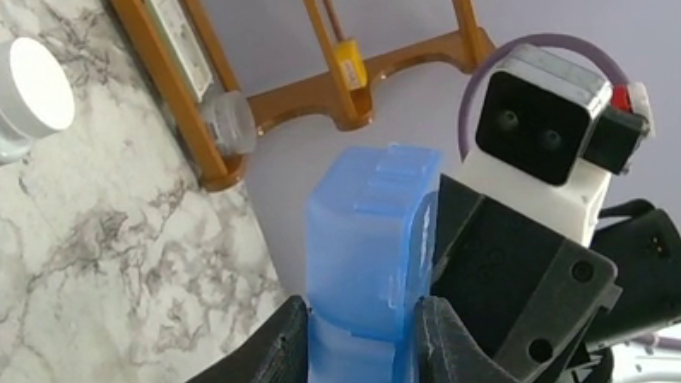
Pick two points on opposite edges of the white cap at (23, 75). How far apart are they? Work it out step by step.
Real size ≈ 3.7 cm
Opposite edges: (9, 41), (48, 133)
Size in pixels = √((48 - 9)² + (133 - 41)²) = 100 px
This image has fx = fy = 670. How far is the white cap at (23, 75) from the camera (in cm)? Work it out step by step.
Depth = focal length × real size / size in pixels = 670 × 3.7 / 100 = 24.8 cm
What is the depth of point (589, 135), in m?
0.244
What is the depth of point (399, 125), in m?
0.795
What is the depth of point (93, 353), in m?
0.398
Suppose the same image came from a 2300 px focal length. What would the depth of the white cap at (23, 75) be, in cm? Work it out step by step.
Depth = focal length × real size / size in pixels = 2300 × 3.7 / 100 = 85.1 cm
